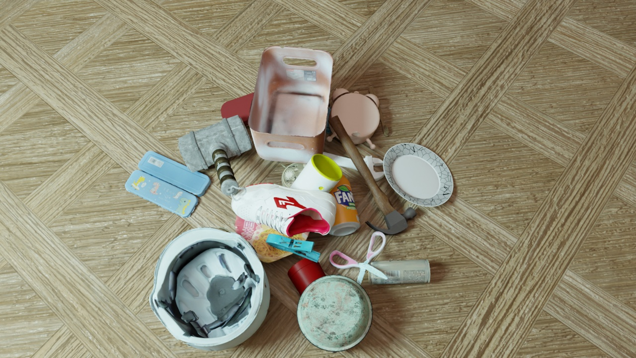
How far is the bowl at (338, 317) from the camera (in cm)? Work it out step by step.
Edge pixels: (334, 275), (334, 351)
Real span ≈ 15.5 cm
Span in the image = 351 - 275 = 76 px
Focal length ≈ 460 px
Distance from the camera = focal length × real span / span in the image = 460 × 15.5 / 76 = 93.8 cm
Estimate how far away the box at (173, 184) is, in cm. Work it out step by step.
Edge pixels: (133, 171), (198, 202)
Real span ≈ 18.8 cm
Span in the image = √((198 - 133)² + (202 - 171)²) = 72 px
Distance from the camera = focal length × real span / span in the image = 460 × 18.8 / 72 = 120.1 cm
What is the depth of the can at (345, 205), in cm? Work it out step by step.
Edge pixels: (344, 175), (343, 235)
Real span ≈ 14.7 cm
Span in the image = √((344 - 343)² + (235 - 175)²) = 60 px
Distance from the camera = focal length × real span / span in the image = 460 × 14.7 / 60 = 112.7 cm
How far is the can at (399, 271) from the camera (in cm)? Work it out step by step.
Edge pixels: (368, 274), (430, 271)
Real span ≈ 14.2 cm
Span in the image = √((430 - 368)² + (274 - 271)²) = 62 px
Distance from the camera = focal length × real span / span in the image = 460 × 14.2 / 62 = 105.4 cm
